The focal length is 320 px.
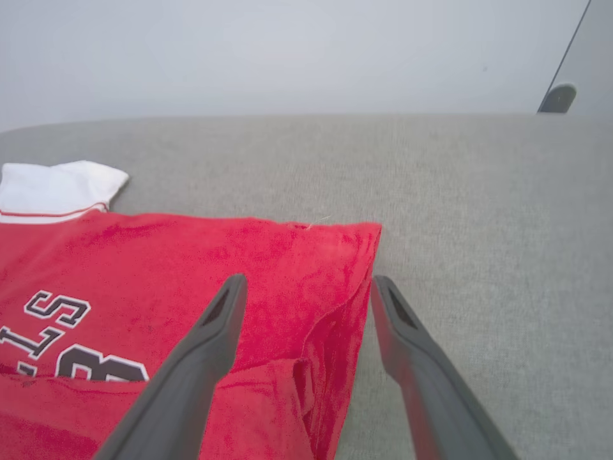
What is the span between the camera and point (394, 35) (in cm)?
46.2

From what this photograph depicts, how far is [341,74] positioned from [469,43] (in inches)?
7.62

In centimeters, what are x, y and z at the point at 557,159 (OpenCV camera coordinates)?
(23.9, -6.7, 29.5)

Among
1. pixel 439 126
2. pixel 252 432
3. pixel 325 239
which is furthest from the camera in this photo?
pixel 439 126

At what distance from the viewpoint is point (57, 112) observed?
0.674m

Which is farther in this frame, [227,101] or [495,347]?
[227,101]

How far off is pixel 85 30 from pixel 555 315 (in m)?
0.746

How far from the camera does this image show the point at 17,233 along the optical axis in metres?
0.315

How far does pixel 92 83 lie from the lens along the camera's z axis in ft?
1.975

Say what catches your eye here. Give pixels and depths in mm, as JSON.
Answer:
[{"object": "garment", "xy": [151, 269], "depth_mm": 267}]

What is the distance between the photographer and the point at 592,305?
0.692 ft

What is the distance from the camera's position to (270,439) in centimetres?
17.5

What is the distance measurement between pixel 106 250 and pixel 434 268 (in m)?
0.286

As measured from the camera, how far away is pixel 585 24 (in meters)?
0.418

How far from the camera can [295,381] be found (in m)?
0.185

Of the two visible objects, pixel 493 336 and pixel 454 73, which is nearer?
pixel 493 336

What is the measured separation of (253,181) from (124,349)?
0.598ft

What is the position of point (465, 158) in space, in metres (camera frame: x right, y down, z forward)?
(0.155, -0.070, 0.306)
